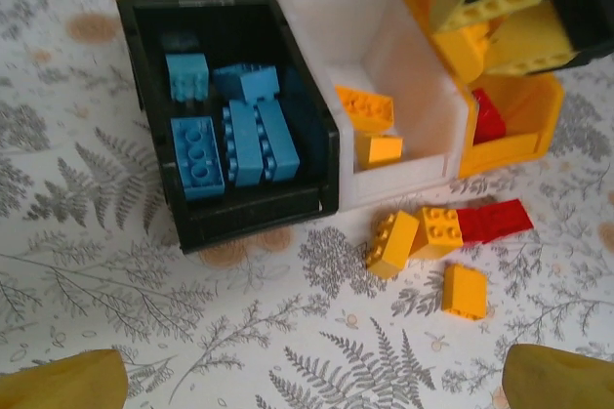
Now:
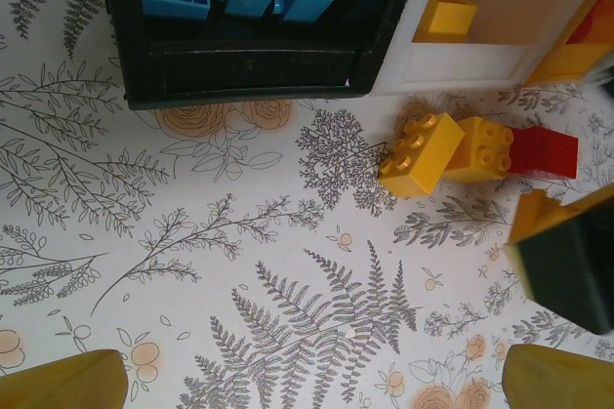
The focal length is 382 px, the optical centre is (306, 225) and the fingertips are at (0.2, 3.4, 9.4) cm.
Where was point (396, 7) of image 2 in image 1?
[334, 157]
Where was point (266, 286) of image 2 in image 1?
[294, 365]
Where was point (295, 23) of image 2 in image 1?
[281, 182]
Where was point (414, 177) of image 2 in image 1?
[387, 260]
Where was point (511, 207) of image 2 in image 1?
[493, 269]
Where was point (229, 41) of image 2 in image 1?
[237, 202]
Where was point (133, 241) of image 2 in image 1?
[193, 344]
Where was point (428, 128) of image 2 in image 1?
[389, 224]
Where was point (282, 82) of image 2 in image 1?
[276, 217]
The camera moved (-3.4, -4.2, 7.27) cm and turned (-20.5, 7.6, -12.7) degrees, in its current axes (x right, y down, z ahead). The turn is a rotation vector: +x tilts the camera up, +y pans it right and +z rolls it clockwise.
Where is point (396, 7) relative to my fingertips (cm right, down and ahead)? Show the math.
Same point in image 1: (334, 157)
Lens distortion: small
Corrected for the turn = (334, 157) rotated by (20.5, -7.6, 12.7) degrees = (316, 4)
Shift in x = 316 - 396 = -80 px
Pixels from centre = 316 - 306 = 10 px
Depth = (focal length * move right - pixels from centre * move ahead) / shift = (382 * (-3.4) - 10 * 7.27) / (-80) = (-1298.8 - 72.7) / (-80) = -1371.5 / (-80) = 17.1 cm
Right of the camera ~ 4.1 cm
Down from the camera ~ -9.9 cm
Offset = (right, down, depth) - fingertips = (4.1, -9.9, 17.1) - (0.2, 3.4, 9.4) = (3.9, -13.3, 7.7) cm
Between the fingers? no
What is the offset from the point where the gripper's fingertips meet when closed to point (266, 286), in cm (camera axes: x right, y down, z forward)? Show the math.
Same point in image 1: (294, 365)
Lens distortion: small
Corrected for the turn = (294, 365) rotated by (20.5, -7.6, 12.7) degrees = (230, 213)
Shift in y = 213 - 286 = -73 px
Pixels from centre = 213 - 225 = -12 px
Depth = (focal length * move down - pixels from centre * move ahead) / shift = (382 * (-4.2) - (-12) * 7.27) / (-73) = (-1604.4 - (-87.24)) / (-73) = -1517.16 / (-73) = 20.8 cm
Right of the camera = (x - centre x) * depth / focal length = (266 - 306) * 20.8 / 382 = -2.2 cm
Down from the camera = (y - centre y) * depth / focal length = (286 - 225) * 20.8 / 382 = 3.3 cm
Offset = (right, down, depth) - fingertips = (-2.2, 3.3, 20.8) - (0.2, 3.4, 9.4) = (-2.4, -0.1, 11.4) cm
Between the fingers? no
